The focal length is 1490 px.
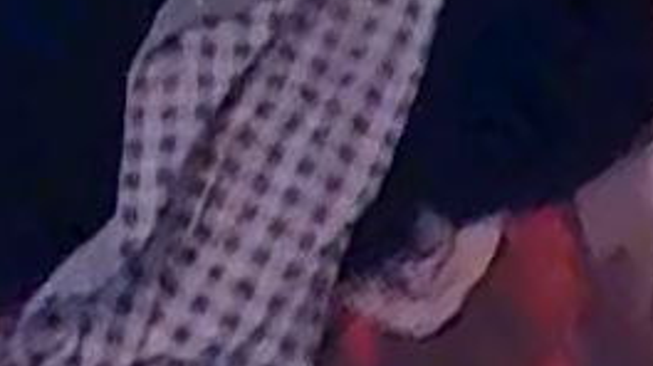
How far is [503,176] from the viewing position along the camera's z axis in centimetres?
85.6

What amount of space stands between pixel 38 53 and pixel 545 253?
16.13 inches

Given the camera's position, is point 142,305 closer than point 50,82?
Yes

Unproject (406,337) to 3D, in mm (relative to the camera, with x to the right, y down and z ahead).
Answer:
(45, 87, 860)

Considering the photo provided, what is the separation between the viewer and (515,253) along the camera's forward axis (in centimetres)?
86.5

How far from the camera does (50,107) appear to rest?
1.074 meters

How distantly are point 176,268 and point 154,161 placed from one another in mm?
57

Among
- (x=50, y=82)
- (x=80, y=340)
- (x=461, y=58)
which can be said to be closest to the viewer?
(x=80, y=340)

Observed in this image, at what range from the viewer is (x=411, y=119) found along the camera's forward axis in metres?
0.839

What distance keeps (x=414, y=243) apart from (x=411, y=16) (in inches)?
5.04

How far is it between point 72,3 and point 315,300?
34.3 cm

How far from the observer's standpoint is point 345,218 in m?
0.816

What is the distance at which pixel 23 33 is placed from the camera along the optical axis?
1.076 metres

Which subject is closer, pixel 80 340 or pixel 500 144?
pixel 80 340

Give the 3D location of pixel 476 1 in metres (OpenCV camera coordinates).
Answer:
(0.084, -0.102, 0.847)

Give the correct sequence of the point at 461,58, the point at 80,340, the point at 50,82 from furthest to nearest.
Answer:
the point at 50,82, the point at 461,58, the point at 80,340

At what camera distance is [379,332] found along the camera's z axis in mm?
854

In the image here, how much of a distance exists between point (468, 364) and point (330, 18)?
21.0 cm

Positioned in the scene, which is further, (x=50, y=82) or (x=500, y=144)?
(x=50, y=82)

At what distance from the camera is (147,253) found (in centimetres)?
77.4

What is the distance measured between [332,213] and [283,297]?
5.3 cm

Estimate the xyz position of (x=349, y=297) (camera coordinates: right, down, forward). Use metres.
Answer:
(0.013, 0.063, 0.833)

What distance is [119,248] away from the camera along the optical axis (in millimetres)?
766
